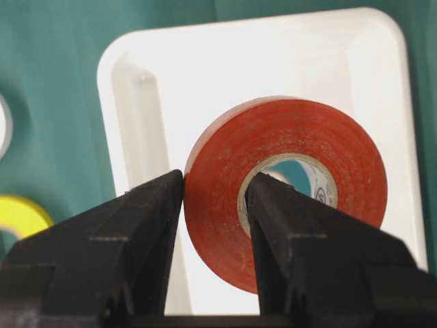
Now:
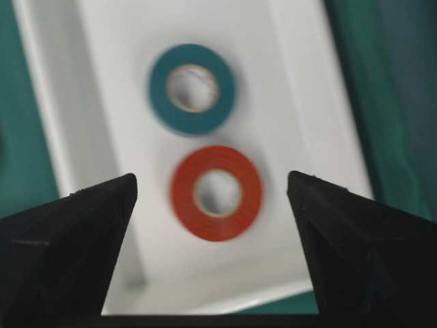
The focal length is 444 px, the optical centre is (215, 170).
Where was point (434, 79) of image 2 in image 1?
out of view
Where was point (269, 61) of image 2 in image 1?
hidden
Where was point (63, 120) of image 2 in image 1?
hidden
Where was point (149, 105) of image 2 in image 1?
hidden
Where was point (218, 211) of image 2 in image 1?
hidden
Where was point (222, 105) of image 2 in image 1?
hidden
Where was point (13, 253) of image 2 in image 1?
on the gripper
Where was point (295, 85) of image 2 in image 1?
hidden
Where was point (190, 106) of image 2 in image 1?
hidden
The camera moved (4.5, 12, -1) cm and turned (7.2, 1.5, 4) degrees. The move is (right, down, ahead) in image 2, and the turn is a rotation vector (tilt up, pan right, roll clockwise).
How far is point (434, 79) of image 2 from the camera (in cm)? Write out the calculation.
In image 1: out of view, so can't triangulate
Estimated depth ≈ 39.1 cm
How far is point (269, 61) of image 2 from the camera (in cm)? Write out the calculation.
In image 1: hidden, so can't triangulate
Estimated depth ≈ 37.6 cm
